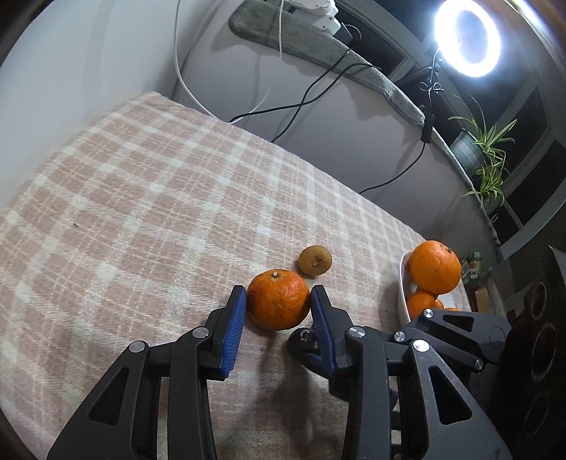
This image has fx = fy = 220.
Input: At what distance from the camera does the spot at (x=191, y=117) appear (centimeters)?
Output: Approximately 22.6 centimeters.
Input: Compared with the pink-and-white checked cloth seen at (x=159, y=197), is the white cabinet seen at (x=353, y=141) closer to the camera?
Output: no
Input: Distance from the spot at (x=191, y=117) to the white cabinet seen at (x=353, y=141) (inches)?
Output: That's roughly 13.2 inches.
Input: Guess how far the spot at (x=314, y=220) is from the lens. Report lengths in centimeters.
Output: 22.6 centimeters from the camera.
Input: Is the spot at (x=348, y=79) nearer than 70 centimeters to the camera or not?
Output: yes
